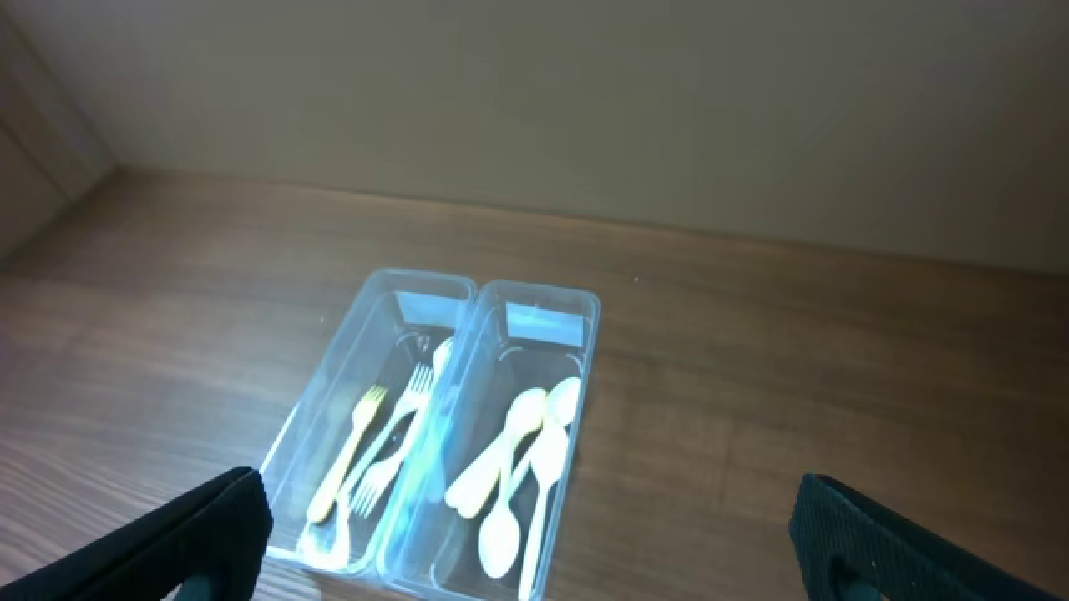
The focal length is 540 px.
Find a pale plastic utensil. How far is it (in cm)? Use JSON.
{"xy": [473, 484], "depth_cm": 54.1}
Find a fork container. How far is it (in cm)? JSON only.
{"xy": [410, 308], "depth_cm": 66.2}
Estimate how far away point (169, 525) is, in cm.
7.1
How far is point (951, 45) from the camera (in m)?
0.512
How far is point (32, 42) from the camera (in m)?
0.834
